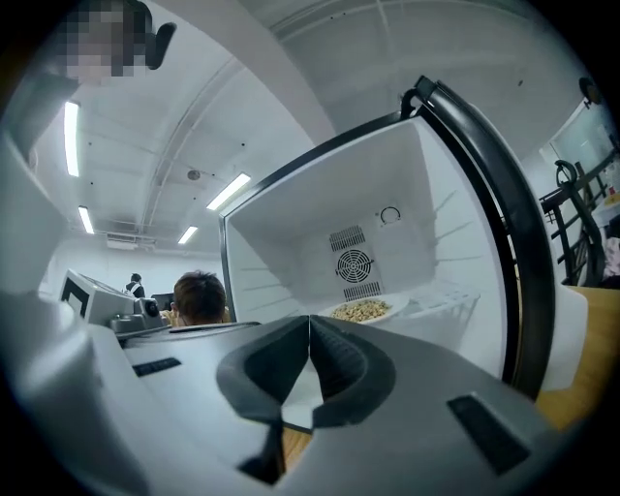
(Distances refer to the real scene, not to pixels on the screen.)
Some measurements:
So how far is pixel (x=252, y=261) from pixel (x=436, y=262)?
Approximately 37.3 cm

Based on this photo, what's the distance between pixel (x=278, y=293) and pixel (x=213, y=202)?
Approximately 275.9 cm

Ranking pixel (x=278, y=293) and pixel (x=213, y=202) by distance from the camera, which comes out farther?
Pixel (x=213, y=202)

Which lies at the greater depth: pixel (x=317, y=285) or pixel (x=436, y=262)?
Pixel (x=317, y=285)

Determine whether pixel (x=226, y=221) is positioned at a distance of less than 11 cm from the camera. Reply YES or NO.
NO

Depth of pixel (x=252, y=261) from the viewer?
Approximately 29.6 cm

How much distance separates the camera from pixel (x=262, y=213)?
Approximately 27.4 cm

